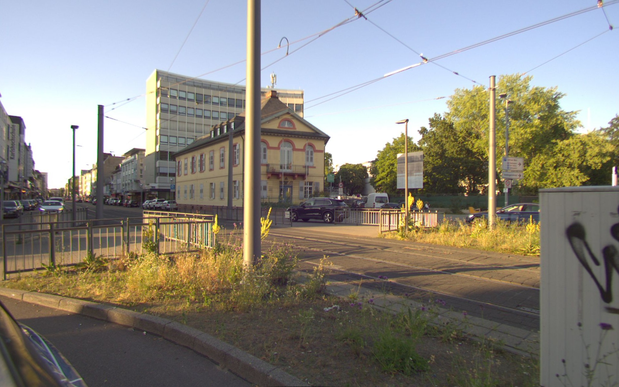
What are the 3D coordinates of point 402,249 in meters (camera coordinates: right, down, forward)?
(2.91, 1.66, 9.59)

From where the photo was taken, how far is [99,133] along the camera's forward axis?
17.6 m

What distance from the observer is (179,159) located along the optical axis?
175 feet

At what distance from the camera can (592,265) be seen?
7447 millimetres

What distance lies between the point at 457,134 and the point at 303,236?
54.2 metres

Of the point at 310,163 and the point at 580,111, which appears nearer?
the point at 310,163

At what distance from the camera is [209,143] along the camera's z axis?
1662 inches

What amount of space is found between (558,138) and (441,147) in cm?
2005

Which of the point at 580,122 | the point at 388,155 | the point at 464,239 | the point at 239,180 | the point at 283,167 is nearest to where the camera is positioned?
the point at 464,239

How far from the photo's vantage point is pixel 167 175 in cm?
6643

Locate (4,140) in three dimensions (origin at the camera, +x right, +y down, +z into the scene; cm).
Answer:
(-5113, -853, 5482)

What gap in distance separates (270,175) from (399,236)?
81.4 ft

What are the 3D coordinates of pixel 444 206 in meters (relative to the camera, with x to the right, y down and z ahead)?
(20.30, 1.98, 46.71)

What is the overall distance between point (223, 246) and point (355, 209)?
9.71 metres

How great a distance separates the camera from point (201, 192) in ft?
149

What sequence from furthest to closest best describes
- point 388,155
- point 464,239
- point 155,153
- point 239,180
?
point 388,155
point 155,153
point 239,180
point 464,239

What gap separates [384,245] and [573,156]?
53.1 metres

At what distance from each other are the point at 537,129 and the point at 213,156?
46.9 meters

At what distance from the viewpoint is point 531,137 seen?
149ft

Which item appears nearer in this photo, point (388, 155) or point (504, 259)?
point (504, 259)

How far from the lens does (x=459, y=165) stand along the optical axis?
5375 cm

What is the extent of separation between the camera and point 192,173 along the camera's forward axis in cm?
4873
